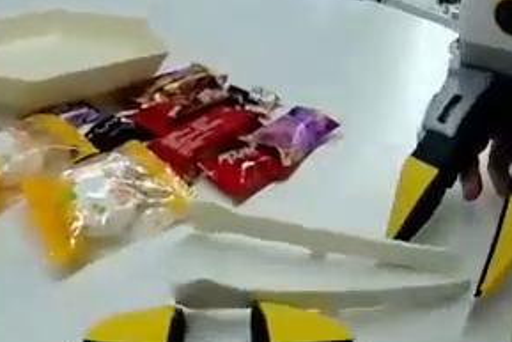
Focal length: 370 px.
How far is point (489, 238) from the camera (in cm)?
17.7
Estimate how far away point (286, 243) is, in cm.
16.4
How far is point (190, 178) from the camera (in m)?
0.194
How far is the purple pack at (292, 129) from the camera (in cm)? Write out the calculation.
Actual size ~ 3.3 cm
Edge pixels: (279, 114), (311, 152)
Apparent size = sqrt((311 - 279)**2 + (152 - 114)**2) = 50 px
Distance = focal length * actual size / apparent size = 370 * 3.3 / 50 = 24.4 cm
